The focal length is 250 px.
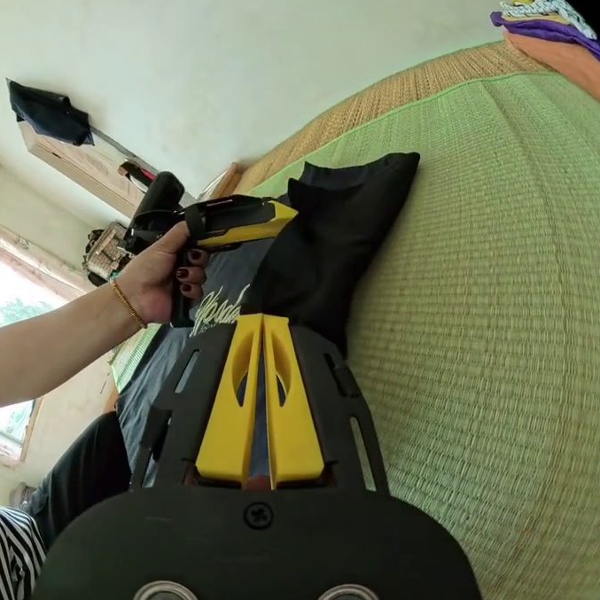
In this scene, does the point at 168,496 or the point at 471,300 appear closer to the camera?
the point at 168,496

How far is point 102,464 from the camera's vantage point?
393 mm

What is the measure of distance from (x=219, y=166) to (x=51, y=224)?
3.233 m

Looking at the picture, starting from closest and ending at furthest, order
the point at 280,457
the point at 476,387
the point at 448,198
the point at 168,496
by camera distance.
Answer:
the point at 168,496
the point at 280,457
the point at 476,387
the point at 448,198

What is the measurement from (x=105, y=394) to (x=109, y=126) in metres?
3.514

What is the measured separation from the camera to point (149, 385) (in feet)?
1.675

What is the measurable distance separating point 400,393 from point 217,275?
0.514 metres

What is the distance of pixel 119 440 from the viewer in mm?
446

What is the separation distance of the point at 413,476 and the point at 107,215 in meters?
3.314

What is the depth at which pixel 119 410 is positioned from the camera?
53.3cm

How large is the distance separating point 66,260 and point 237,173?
325.3 centimetres

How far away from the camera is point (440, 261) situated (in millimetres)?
210

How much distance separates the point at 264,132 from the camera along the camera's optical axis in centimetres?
93.0

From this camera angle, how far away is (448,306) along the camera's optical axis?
18.4 cm

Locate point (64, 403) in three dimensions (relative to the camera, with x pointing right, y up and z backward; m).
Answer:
(-3.404, -1.466, -2.349)

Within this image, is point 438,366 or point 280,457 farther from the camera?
point 438,366

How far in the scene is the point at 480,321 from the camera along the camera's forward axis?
0.158m

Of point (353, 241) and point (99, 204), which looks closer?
point (353, 241)

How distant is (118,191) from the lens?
187.7cm

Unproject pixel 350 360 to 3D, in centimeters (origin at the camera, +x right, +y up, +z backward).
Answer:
(4.6, -5.3, -21.9)

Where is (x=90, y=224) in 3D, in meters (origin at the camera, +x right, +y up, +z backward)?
(-2.898, 1.162, -2.651)

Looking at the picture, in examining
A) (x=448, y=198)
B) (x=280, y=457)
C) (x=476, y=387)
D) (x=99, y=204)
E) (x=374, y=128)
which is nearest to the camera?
(x=280, y=457)

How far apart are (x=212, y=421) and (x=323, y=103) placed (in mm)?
1002
